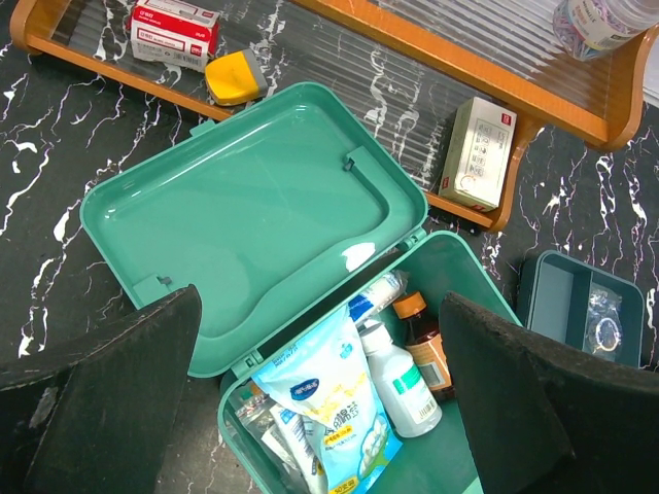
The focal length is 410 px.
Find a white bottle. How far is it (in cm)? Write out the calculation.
Location: (413, 409)
Opposite edges: (371, 326), (424, 432)
Apparent size = √((424 − 371)² + (432 − 326)²) = 119 px
Real size ≈ 10.2 cm
Depth = focal length × real size ÷ apparent size = 410 × 10.2 ÷ 119 = 35.1 cm
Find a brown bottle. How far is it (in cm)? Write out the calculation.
Location: (424, 337)
Opposite edges: (409, 294), (441, 401)
Apparent size = √((441 − 409)² + (401 − 294)²) = 112 px
Real size ≈ 10.3 cm
Depth = focal length × real size ÷ apparent size = 410 × 10.3 ÷ 112 = 37.7 cm
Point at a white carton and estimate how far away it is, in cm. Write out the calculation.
Location: (481, 138)
Opposite edges: (467, 205), (489, 102)
Apparent size = √((489 − 467)² + (205 − 102)²) = 105 px
Real size ≈ 11.6 cm
Depth = focal length × real size ÷ apparent size = 410 × 11.6 ÷ 105 = 45.3 cm
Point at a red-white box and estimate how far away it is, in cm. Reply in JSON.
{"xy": [172, 31], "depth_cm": 36.2}
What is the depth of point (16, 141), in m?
0.346
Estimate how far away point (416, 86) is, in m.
0.469
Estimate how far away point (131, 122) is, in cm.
37.5
